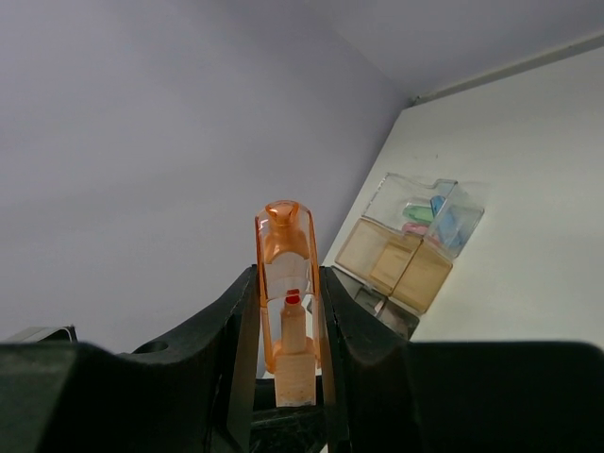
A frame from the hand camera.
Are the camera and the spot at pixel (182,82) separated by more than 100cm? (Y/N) N
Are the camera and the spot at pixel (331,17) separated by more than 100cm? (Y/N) N
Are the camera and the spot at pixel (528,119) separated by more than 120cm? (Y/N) N
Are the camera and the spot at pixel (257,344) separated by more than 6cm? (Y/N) Y
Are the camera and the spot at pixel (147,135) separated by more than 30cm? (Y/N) Y
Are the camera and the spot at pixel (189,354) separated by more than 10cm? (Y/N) N
